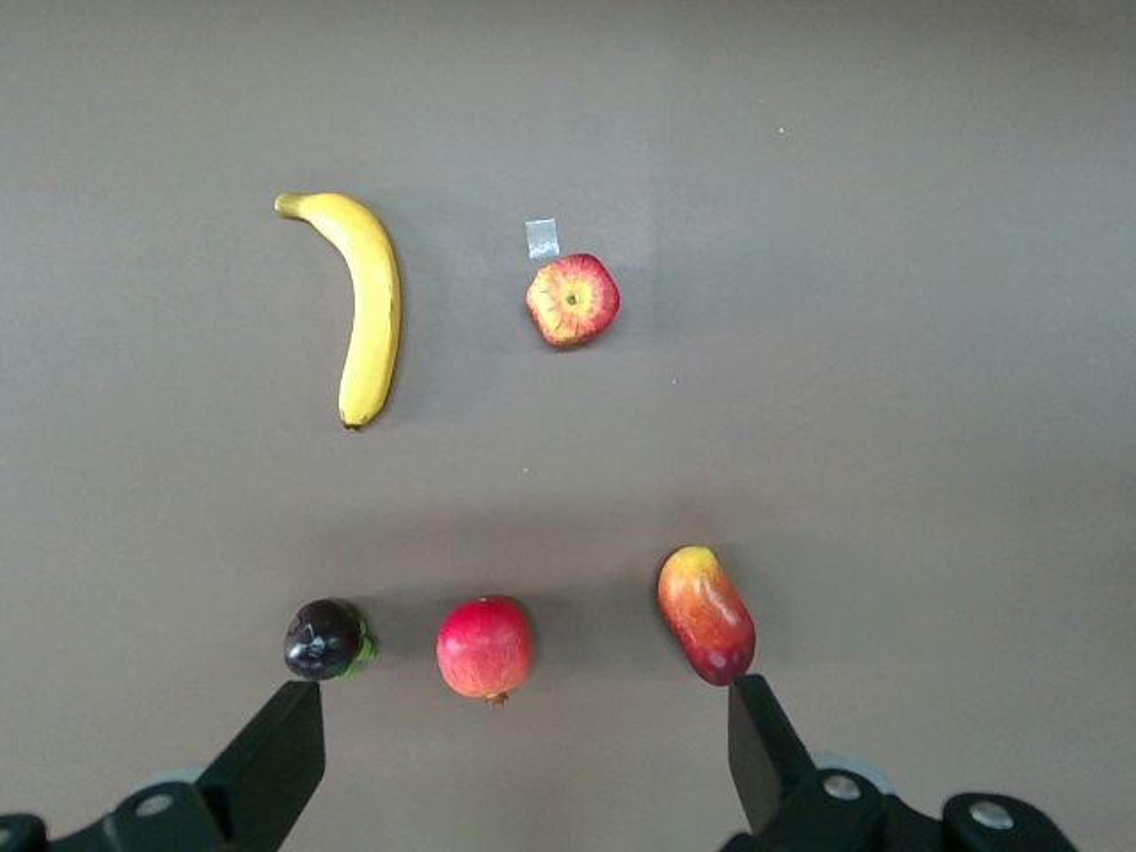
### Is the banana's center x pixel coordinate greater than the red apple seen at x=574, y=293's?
No.

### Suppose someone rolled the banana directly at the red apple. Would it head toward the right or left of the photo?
Right.

